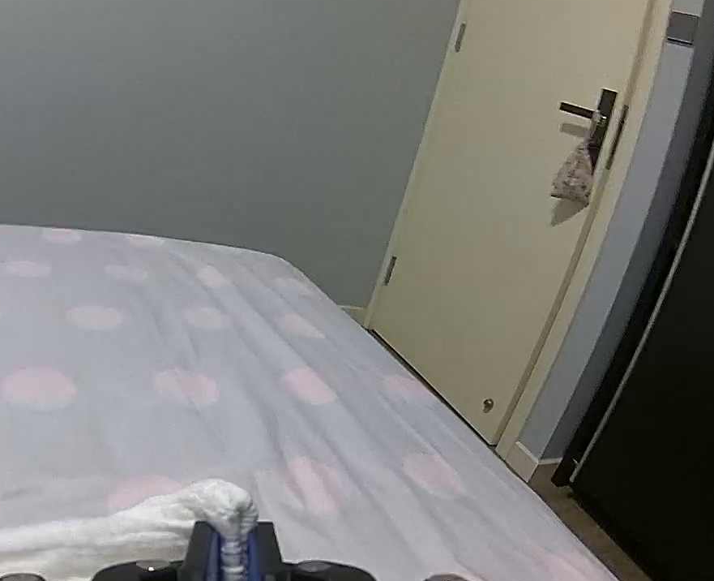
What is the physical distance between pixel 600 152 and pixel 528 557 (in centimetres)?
126.4

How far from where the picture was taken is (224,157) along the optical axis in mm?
1848

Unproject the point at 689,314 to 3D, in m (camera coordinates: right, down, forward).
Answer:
(0.830, 0.024, 1.339)

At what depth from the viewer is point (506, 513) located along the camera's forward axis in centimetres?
57.2

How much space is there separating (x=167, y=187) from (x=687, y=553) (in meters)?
1.774

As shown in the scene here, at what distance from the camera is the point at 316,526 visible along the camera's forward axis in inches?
17.98

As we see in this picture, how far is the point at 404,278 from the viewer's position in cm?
217.9

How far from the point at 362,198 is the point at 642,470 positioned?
1281 mm

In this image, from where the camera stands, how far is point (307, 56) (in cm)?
185.3

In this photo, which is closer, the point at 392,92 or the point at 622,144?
the point at 622,144

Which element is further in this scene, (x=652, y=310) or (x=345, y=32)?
(x=345, y=32)

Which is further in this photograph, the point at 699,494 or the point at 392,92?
the point at 392,92

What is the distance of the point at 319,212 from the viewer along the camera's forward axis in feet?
6.812

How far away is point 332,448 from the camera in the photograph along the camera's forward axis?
0.576 metres

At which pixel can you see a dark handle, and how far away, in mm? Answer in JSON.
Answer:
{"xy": [607, 106], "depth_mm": 1490}

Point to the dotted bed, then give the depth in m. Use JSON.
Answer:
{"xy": [4, 333], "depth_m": 0.572}

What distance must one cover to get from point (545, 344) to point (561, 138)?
0.579 metres

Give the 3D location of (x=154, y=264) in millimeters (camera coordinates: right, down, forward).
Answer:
(-316, -46, 918)

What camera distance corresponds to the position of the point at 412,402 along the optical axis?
0.740m
